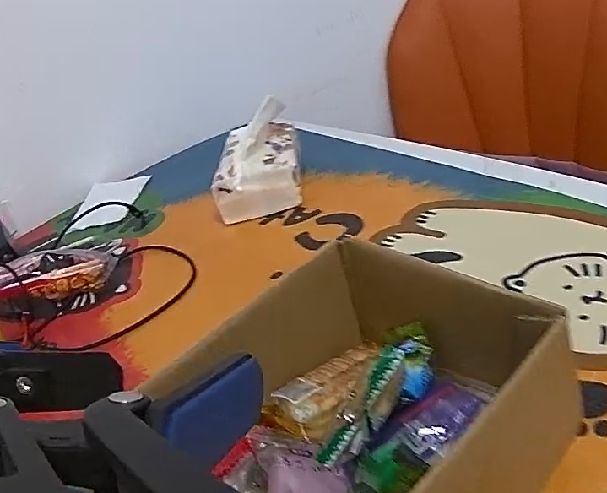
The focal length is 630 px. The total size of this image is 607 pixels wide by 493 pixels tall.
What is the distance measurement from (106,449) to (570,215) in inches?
19.73

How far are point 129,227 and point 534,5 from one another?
772mm

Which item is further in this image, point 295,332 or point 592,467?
point 295,332

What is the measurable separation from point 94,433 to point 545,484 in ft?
0.931

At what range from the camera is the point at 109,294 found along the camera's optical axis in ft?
2.015

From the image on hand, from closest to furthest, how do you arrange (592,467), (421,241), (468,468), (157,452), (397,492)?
(157,452), (468,468), (397,492), (592,467), (421,241)

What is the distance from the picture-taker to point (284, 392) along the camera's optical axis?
353 millimetres

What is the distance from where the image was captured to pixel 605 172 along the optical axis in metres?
0.979

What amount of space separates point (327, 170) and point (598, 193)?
0.312 meters

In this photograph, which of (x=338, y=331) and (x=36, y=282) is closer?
(x=338, y=331)

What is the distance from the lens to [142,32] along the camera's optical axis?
0.861m

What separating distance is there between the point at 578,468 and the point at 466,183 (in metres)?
0.359

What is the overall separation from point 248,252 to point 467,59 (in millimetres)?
675

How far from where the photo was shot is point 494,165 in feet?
2.064

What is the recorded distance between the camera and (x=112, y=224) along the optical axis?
759 millimetres

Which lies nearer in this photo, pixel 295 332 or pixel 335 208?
pixel 295 332

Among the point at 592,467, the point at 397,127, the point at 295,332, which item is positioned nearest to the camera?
the point at 592,467

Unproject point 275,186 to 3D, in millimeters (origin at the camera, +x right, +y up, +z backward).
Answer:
(-29, 61, -644)

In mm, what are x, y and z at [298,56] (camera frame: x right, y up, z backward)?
(-16, 310, -1016)

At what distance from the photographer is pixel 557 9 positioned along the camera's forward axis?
0.966 m

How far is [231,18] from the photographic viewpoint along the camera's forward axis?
93.0cm

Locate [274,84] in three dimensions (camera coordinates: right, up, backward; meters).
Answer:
(-0.052, 0.260, -1.007)

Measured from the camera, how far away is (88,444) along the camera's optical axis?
0.291 feet
